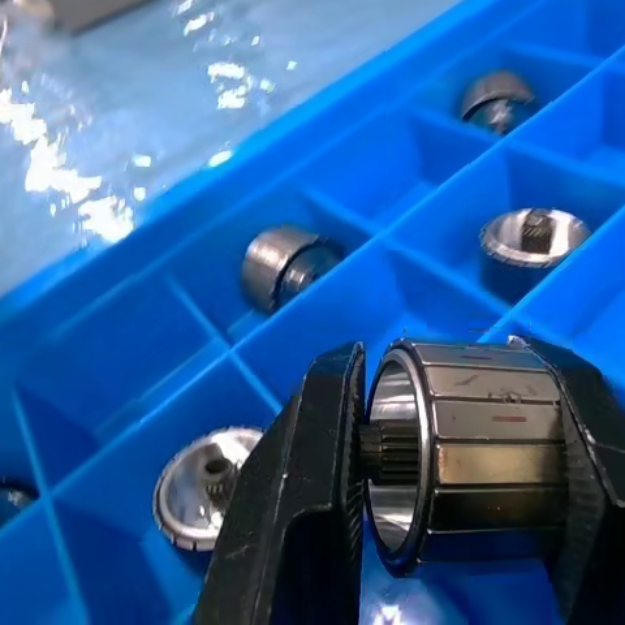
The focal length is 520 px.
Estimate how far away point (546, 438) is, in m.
0.070
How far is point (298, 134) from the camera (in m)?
0.169
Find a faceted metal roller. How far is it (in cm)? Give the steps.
Position in the image: (195, 485)
Opposite edges: (173, 541), (221, 430)
Apparent size = √((221 − 173)² + (541 − 430)²) = 121 px
True size ≈ 2.8 cm
Depth = focal length × true size / apparent size = 520 × 2.8 / 121 = 12.0 cm
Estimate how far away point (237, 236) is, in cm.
16.5
